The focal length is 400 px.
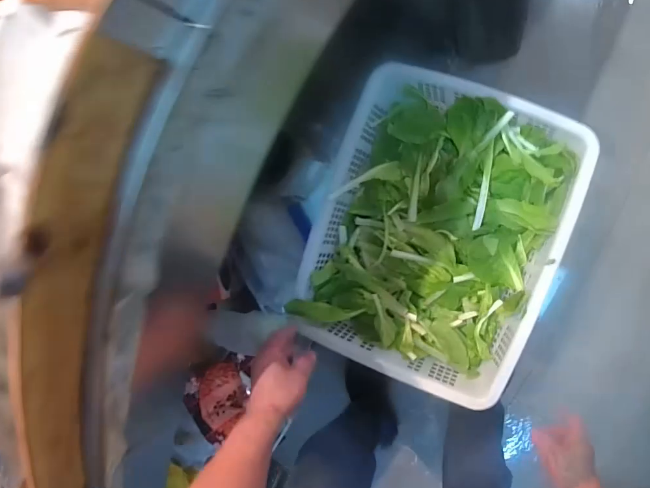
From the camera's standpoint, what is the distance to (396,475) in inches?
41.39

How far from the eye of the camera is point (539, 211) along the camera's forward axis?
59.0 centimetres

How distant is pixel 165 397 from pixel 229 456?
12.8 centimetres

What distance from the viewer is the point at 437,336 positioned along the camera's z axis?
2.259 ft

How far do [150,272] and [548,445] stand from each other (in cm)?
49.3

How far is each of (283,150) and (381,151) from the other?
0.19m

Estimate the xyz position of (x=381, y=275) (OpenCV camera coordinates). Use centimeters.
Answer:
(9.7, 5.5, 69.1)

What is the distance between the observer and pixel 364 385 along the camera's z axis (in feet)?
3.30

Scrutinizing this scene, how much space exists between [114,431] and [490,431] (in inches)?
29.34

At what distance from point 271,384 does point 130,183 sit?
28.7 centimetres

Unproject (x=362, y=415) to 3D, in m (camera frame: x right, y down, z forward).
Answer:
(0.080, 0.413, 0.910)

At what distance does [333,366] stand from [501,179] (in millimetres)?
874

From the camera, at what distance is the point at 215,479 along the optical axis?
1.139ft

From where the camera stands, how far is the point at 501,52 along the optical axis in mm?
807

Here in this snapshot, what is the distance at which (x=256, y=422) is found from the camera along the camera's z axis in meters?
0.41

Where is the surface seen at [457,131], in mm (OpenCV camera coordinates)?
(212, -192, 628)

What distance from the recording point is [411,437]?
3.378 feet

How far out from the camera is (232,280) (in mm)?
923
